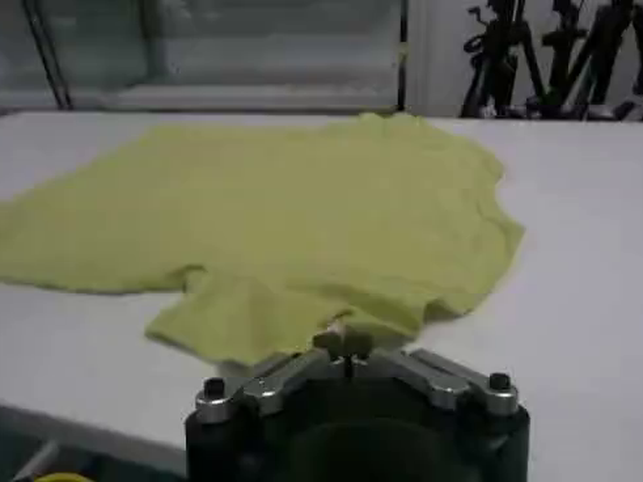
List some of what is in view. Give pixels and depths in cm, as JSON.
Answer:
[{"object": "T-shirt", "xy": [290, 210], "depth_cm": 41.9}]

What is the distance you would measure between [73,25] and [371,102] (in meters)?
0.871

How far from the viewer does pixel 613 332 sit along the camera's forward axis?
0.248 metres

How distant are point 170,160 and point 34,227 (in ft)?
0.634

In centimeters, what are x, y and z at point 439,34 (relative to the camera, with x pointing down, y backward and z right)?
(-68.9, -144.8, 39.5)

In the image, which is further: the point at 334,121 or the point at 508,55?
the point at 508,55

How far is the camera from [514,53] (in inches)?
40.48

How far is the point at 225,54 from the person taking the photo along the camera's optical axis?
1525 millimetres

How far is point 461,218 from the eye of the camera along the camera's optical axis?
382 mm

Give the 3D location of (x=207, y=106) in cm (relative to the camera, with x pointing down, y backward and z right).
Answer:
(-37.8, -123.8, -32.1)

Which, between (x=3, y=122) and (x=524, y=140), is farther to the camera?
(x=3, y=122)

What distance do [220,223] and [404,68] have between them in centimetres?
72.9

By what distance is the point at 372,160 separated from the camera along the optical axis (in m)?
0.526

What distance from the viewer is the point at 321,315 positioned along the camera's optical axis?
27.5cm

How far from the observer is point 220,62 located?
154.1 centimetres

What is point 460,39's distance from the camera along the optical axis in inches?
56.44

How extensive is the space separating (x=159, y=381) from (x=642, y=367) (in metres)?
0.262
